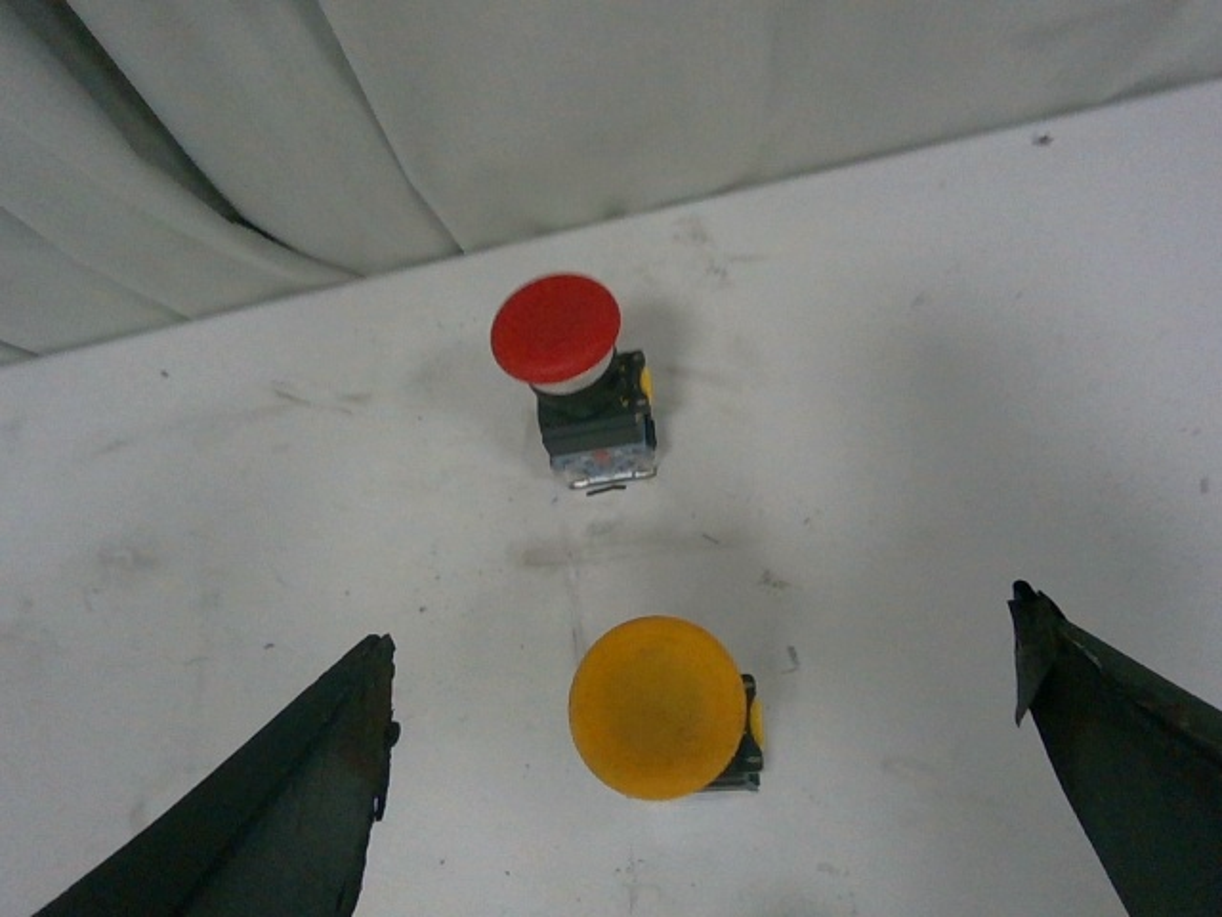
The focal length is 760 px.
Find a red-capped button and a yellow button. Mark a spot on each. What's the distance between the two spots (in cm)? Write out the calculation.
Red-capped button: pixel (558, 325), depth ≈ 21.7 cm
Yellow button: pixel (655, 698), depth ≈ 16.1 cm
Gap across the image ≈ 9.3 cm
Depth gap = 21.7 - 16.1 = 5.6 cm
Straight-line distance = sqrt(gap across the image^2 + depth gap^2) = sqrt(9.3^2 + 5.6^2) = 10.9 cm
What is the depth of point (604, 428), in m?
0.244
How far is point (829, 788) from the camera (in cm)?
21.3
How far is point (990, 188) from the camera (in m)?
0.301
